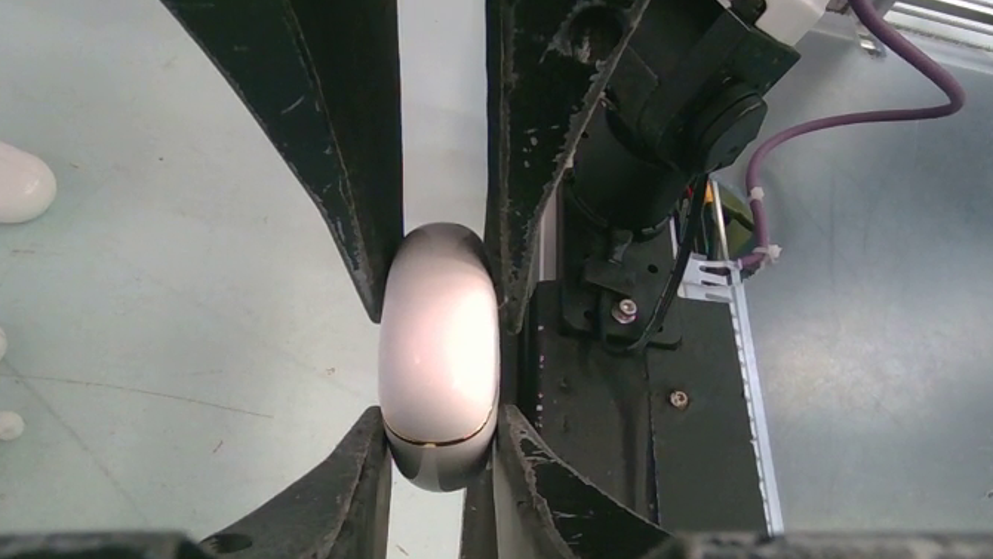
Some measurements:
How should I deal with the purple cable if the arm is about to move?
Keep it clear of the moving joints so it doesn't get snagged or pulled.
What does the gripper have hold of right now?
A glossy white rounded object
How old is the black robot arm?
Can't tell from the photo
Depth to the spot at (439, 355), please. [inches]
4.5 inches from the camera.
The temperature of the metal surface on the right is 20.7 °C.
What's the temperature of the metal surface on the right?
20.7 °C
